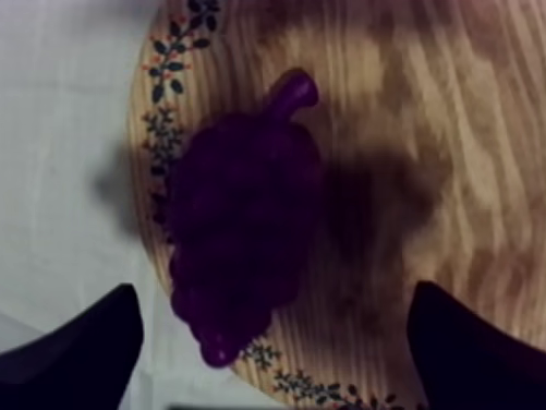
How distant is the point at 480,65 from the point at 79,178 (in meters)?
0.214

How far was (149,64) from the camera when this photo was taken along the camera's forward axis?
0.616 ft

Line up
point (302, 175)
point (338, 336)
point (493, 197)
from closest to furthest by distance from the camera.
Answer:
point (302, 175) → point (493, 197) → point (338, 336)

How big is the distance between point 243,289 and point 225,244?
2.0 centimetres

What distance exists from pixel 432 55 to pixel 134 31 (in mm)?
143

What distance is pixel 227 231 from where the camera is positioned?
0.160m

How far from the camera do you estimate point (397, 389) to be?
0.708 ft

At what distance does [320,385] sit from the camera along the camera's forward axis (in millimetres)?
222

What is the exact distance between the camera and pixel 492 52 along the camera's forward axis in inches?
6.41

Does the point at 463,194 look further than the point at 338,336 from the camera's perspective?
No

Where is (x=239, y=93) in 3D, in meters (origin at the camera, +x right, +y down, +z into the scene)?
(-0.016, -0.051, 0.188)

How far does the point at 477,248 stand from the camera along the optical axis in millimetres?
190

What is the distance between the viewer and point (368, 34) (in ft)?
0.563

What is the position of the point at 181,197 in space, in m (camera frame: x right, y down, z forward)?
(-0.036, -0.003, 0.166)

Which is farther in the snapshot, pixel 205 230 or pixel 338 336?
pixel 338 336

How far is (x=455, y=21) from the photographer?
0.162 meters

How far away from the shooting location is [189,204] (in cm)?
16.4

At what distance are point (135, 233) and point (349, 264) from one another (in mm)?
115

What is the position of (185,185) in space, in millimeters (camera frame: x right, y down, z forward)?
(-34, -8, 165)

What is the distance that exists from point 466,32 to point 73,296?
266 mm

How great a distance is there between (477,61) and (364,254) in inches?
4.19

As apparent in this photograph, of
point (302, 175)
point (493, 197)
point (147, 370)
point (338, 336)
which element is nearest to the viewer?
point (302, 175)

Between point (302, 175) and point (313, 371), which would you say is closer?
point (302, 175)
